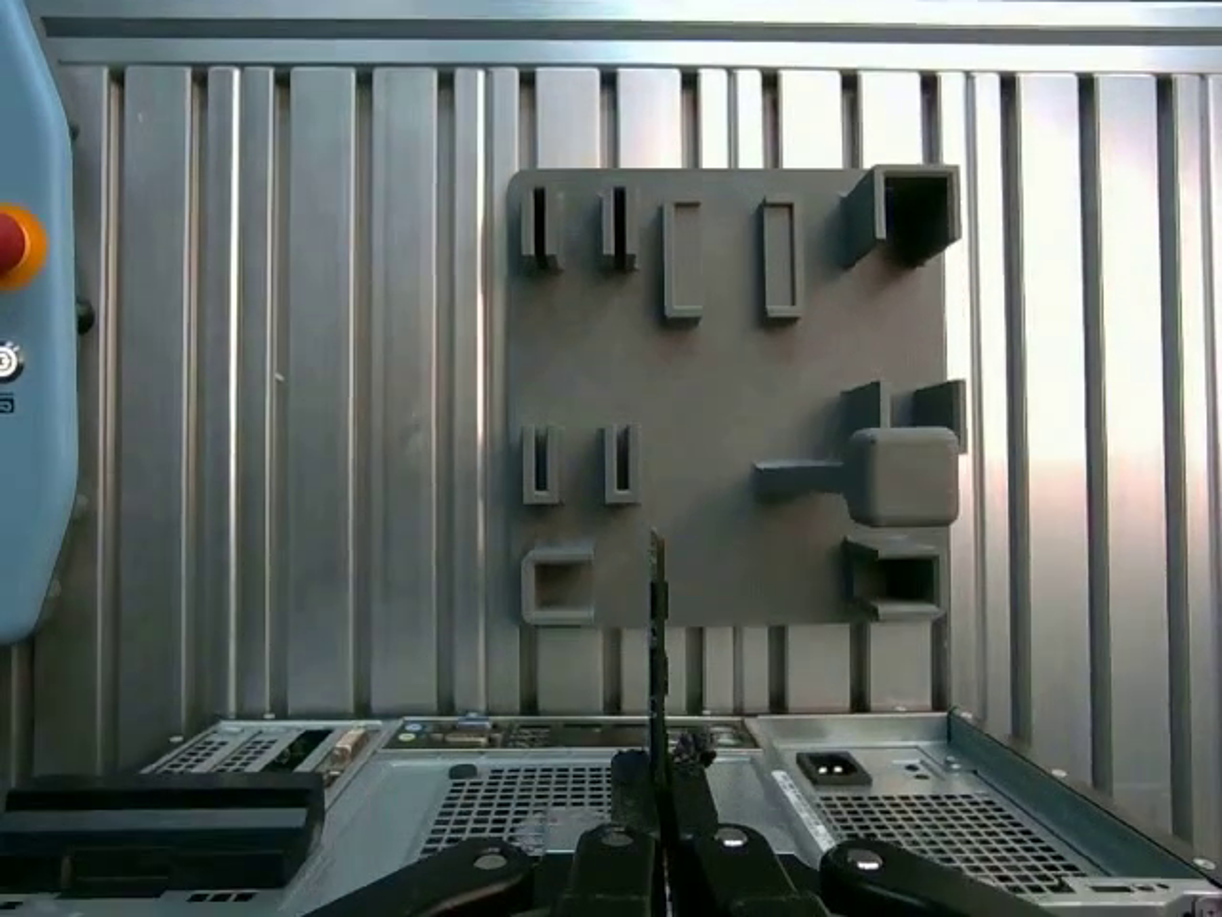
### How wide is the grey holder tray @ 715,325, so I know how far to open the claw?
20.0cm

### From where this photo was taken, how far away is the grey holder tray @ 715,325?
35.6cm

